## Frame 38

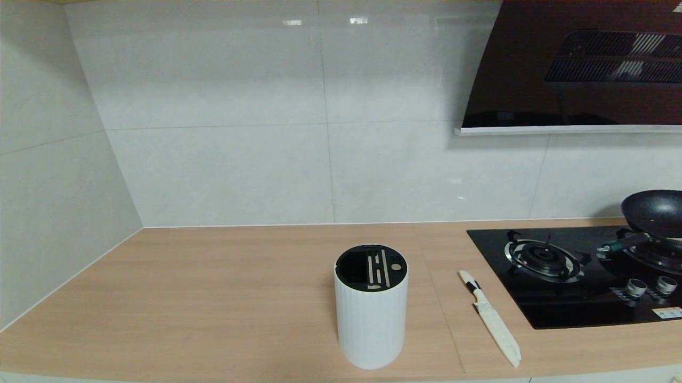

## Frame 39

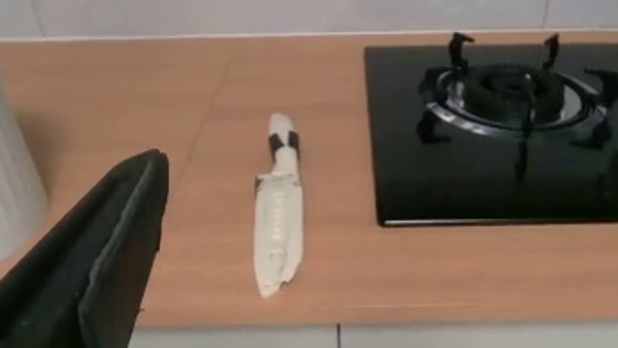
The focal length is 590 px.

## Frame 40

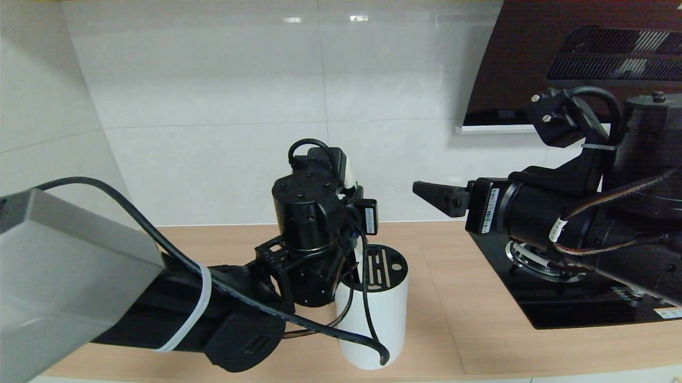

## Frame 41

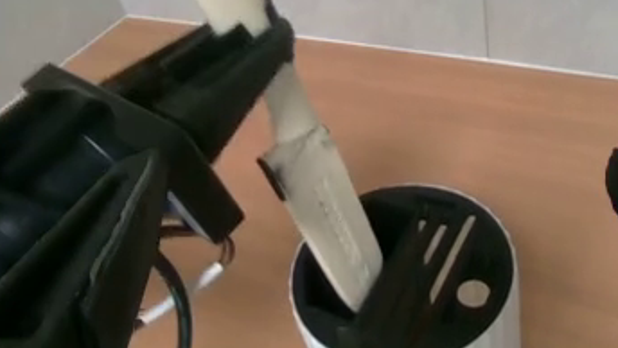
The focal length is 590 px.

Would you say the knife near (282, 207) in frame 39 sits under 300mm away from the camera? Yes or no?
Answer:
no
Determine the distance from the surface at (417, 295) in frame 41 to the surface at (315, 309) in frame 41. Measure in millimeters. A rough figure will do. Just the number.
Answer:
68
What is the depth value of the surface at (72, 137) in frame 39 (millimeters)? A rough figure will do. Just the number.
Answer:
668
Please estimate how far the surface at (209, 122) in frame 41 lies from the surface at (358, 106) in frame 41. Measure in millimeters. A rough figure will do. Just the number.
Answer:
593
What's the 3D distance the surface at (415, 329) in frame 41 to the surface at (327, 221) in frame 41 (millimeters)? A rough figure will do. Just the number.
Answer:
86
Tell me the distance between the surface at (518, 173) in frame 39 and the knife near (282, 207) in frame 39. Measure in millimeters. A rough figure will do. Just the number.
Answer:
241
